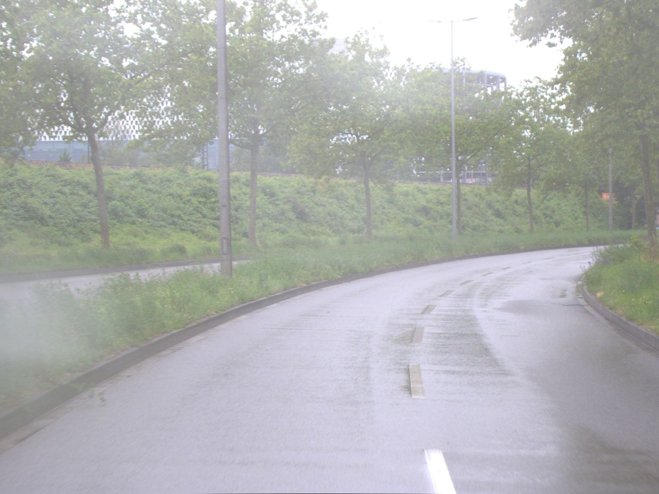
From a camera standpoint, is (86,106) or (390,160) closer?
(86,106)

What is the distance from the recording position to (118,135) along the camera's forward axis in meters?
47.4

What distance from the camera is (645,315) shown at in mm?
21090

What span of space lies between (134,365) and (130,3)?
36424 millimetres

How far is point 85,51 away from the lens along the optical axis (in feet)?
138

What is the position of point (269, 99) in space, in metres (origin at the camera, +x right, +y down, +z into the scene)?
(-2.68, -6.55, 63.01)

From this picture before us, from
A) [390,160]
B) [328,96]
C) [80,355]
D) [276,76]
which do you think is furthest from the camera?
[390,160]

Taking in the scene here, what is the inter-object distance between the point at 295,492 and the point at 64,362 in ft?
16.1

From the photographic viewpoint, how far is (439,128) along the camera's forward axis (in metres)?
77.0

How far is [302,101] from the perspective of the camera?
63.3 meters

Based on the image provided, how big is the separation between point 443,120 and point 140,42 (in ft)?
102

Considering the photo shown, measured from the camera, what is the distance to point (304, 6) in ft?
204

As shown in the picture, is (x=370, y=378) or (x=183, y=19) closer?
(x=370, y=378)

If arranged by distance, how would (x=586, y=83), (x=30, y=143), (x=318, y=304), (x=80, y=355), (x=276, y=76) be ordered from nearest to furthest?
(x=80, y=355)
(x=318, y=304)
(x=586, y=83)
(x=30, y=143)
(x=276, y=76)

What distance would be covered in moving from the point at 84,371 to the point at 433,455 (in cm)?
375

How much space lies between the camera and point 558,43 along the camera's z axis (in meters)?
26.6

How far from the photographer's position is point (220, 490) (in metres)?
8.19

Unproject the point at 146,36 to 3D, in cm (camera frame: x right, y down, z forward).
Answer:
(-586, -669, 4501)

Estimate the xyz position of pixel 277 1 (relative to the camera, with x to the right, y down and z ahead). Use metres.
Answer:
(-2.27, -10.63, 61.47)

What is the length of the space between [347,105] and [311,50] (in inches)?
160

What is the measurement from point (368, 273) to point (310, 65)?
95.3ft

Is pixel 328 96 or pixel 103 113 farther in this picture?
pixel 328 96

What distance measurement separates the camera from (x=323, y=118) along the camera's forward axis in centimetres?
6610
